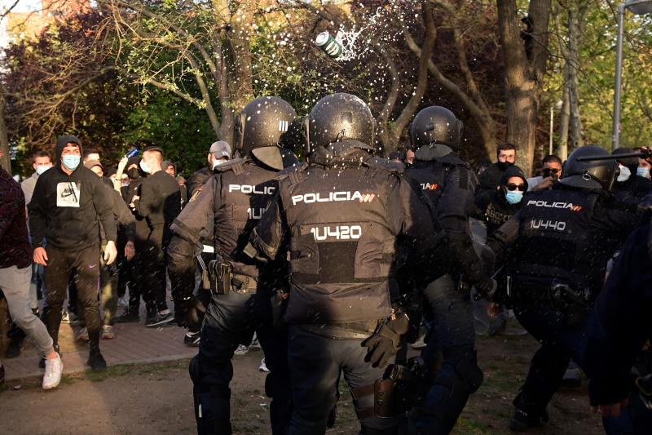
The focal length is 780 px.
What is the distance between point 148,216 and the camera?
378 inches

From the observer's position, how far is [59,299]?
7148mm

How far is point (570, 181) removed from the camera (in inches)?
212

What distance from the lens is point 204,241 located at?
580 cm

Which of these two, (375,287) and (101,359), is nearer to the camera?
(375,287)

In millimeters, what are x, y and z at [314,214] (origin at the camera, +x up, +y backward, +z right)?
(16, -3775, -57)

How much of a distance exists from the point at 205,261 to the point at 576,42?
61.2 ft

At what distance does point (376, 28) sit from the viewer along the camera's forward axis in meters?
17.7

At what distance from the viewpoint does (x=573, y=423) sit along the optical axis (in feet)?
19.1

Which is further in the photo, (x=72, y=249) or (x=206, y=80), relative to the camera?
(x=206, y=80)

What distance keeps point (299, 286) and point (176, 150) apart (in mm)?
18385

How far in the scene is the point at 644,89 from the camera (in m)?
27.6

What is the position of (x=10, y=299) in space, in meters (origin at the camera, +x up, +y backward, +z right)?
(-0.66, -6.25, -2.53)

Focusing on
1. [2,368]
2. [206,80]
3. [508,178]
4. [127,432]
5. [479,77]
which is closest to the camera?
[127,432]

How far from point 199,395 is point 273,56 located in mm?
11442

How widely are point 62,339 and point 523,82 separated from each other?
325 inches

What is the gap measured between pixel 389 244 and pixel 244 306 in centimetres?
125

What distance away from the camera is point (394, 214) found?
388 cm

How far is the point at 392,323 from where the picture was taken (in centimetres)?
382

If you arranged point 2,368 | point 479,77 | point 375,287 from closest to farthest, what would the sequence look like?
point 375,287, point 2,368, point 479,77

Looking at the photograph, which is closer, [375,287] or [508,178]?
[375,287]

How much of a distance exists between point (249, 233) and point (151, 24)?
962cm

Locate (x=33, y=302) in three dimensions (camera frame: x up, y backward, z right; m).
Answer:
(-0.96, -8.86, -3.33)
